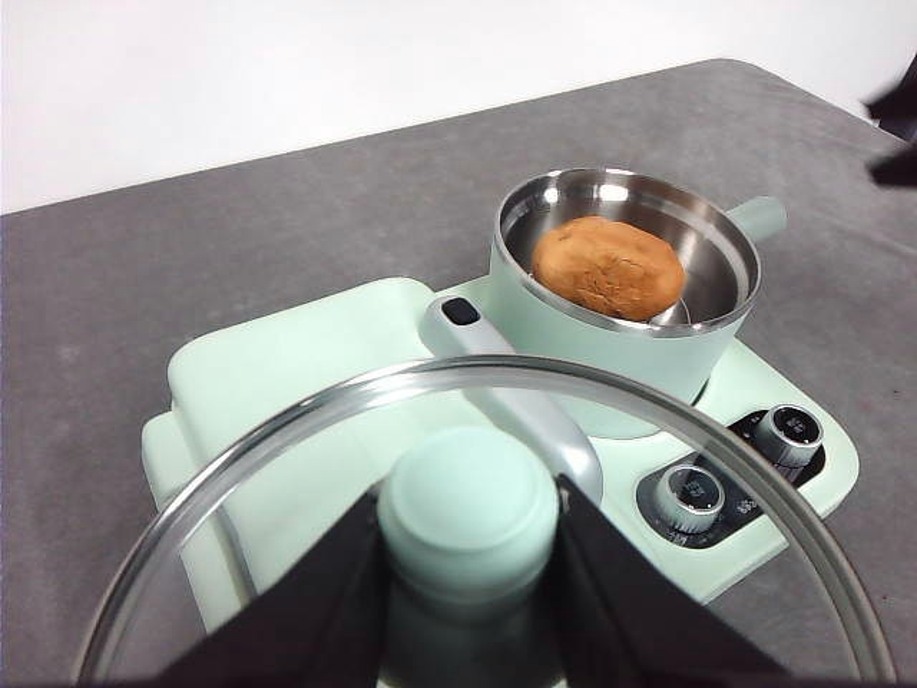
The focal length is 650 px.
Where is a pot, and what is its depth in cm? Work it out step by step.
Location: (588, 337)
Edge pixels: (497, 230), (751, 306)
Span in the image = sqrt((751 - 497)^2 + (306 - 230)^2) = 265 px
True span: about 15.0 cm
Depth = focal length * true span / span in the image = 650 * 15.0 / 265 = 36.8 cm
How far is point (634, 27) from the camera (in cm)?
86.3
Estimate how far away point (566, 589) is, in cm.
9.5
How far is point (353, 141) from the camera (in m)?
0.72
